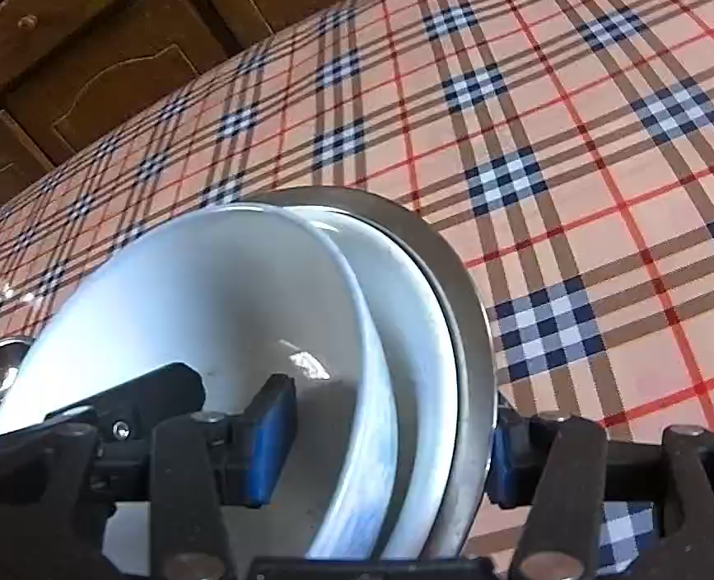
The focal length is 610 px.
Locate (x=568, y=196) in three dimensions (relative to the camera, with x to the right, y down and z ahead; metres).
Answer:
(0.103, -0.045, 0.286)

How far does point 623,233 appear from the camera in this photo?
0.255 m

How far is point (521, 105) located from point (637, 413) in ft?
0.693

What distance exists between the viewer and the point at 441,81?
404mm

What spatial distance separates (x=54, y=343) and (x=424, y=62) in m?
0.352

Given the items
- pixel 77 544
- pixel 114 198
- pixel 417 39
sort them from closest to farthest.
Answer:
pixel 77 544 → pixel 417 39 → pixel 114 198

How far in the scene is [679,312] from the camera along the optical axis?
0.220m

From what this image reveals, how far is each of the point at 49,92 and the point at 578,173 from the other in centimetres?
81.6

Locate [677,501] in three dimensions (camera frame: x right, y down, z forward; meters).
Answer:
(0.042, 0.029, 0.071)

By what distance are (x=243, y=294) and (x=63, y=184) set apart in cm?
59.3

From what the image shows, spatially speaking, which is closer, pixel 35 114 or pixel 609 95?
pixel 609 95

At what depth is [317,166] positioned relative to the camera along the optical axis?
410 mm

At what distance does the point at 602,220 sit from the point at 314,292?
0.176 meters

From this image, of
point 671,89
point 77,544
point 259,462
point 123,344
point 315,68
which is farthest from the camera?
point 315,68

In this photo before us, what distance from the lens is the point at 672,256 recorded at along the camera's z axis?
235mm

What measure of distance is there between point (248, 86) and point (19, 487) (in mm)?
522

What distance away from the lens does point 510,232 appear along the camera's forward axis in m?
0.291

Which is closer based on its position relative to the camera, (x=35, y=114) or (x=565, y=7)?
(x=565, y=7)

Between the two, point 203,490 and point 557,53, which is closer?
point 203,490

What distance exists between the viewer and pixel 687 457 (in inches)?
3.10

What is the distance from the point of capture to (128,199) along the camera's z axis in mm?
531

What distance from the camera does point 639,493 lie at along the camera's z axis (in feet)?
0.289

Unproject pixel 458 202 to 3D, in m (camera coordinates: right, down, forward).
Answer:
(0.054, -0.046, 0.323)
